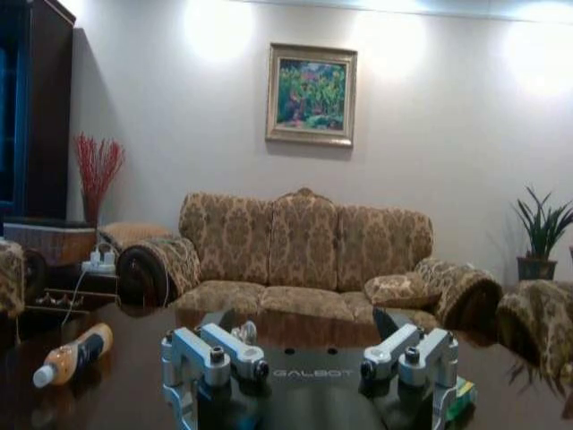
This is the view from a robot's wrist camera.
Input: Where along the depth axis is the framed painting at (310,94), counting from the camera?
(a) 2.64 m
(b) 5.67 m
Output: (a)
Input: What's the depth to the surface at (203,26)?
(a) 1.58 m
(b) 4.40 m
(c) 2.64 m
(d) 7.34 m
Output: (c)
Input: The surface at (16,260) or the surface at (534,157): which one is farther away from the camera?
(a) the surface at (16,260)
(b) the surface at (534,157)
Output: (b)
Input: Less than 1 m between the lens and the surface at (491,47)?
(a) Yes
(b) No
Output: (b)
